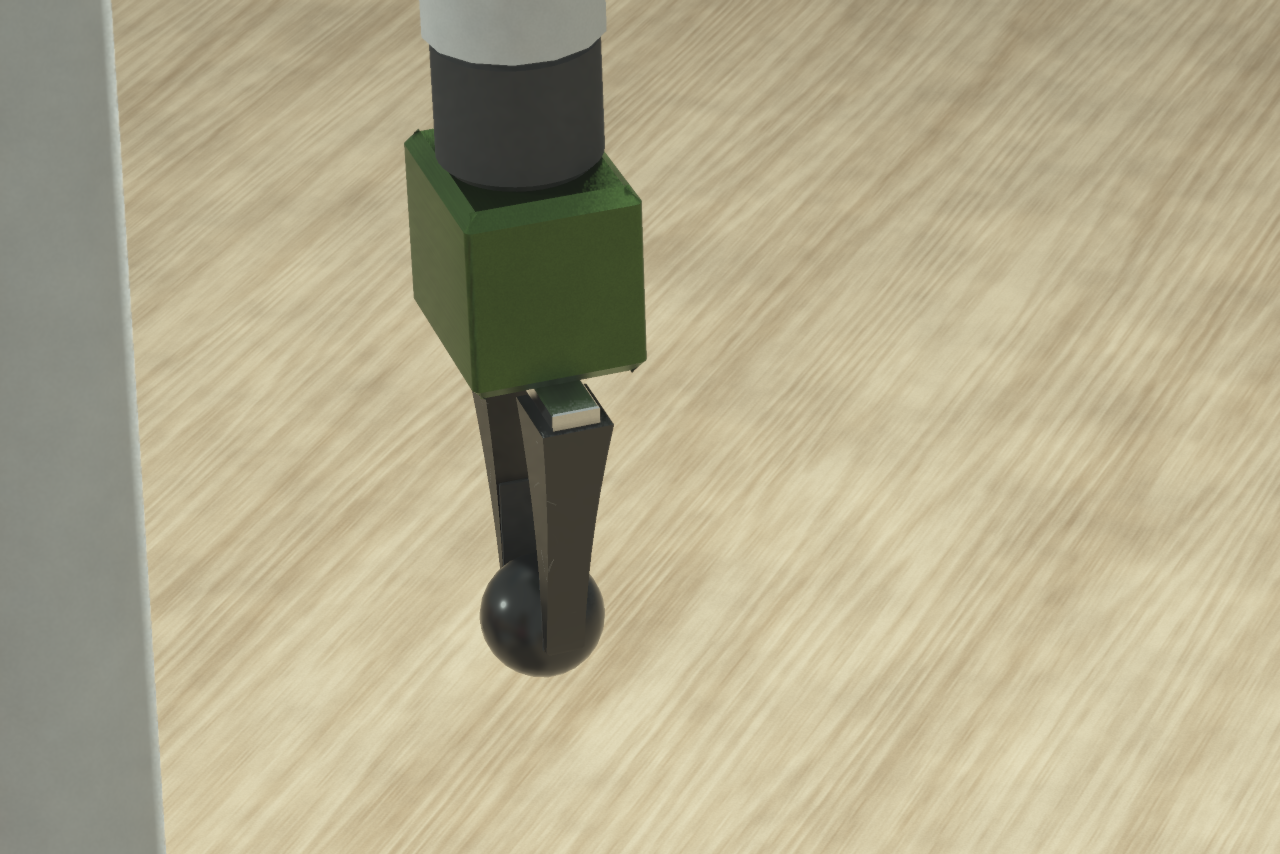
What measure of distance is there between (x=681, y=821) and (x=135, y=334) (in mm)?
450

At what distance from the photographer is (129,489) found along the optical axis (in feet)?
3.017

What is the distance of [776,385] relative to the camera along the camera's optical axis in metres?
1.861

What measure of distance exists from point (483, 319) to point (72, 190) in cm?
41.3

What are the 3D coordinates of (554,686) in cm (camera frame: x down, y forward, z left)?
(9.9, 164.9, 3.3)

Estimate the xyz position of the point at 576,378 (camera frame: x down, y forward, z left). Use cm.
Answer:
(-1.5, 130.5, 1.9)

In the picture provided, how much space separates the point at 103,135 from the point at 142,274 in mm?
1083

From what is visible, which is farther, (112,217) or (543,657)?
(543,657)

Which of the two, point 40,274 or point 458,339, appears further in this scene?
point 458,339

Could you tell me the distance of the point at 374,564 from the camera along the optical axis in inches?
68.09

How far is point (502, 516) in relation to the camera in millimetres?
1381

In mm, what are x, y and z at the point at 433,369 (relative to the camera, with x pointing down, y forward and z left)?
(-25, 1875, 89)

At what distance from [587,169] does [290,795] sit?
0.384 m

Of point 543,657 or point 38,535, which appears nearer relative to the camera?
point 38,535

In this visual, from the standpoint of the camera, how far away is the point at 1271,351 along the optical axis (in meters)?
1.887

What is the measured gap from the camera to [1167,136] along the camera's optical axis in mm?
2081

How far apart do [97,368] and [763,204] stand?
3.728 feet

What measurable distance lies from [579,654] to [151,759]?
0.424m

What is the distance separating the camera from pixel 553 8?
1.247 meters

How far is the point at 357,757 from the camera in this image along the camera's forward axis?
5.270 feet

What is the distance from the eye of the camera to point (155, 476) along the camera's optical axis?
1793 millimetres
